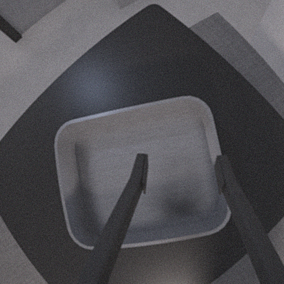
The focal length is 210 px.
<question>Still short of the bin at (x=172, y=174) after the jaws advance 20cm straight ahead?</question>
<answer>Nope</answer>
